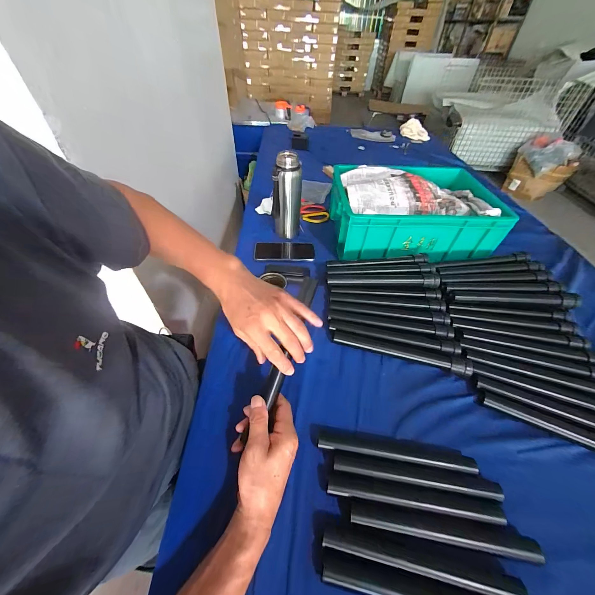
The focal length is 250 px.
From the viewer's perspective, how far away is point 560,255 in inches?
26.70

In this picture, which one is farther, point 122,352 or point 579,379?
point 579,379

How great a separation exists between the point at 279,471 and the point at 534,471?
371 millimetres

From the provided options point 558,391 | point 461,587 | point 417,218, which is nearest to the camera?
point 461,587

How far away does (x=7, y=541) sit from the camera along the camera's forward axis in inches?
6.64

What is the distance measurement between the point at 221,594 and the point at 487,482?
0.34 metres

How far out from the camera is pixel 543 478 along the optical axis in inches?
14.04

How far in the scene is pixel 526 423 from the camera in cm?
39.9

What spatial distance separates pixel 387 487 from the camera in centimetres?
33.1

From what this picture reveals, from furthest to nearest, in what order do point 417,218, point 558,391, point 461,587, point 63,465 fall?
point 417,218
point 558,391
point 461,587
point 63,465

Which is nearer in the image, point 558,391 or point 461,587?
point 461,587

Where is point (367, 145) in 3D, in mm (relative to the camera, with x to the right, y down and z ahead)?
(365, -797, 1322)

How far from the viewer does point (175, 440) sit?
1.214 feet

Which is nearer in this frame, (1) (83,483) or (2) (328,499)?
(1) (83,483)

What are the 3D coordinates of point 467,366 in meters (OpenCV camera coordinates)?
(0.305, 0.124, 0.451)

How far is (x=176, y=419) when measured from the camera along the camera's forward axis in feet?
1.25

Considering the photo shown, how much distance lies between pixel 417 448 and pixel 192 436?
1.133ft

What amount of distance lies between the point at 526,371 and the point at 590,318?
23.8 cm

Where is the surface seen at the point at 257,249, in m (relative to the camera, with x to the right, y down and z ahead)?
(-0.112, -0.136, 0.709)

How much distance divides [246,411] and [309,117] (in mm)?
1650

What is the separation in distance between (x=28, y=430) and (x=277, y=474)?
231mm

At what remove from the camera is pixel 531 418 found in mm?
398

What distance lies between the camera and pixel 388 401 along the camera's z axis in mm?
426
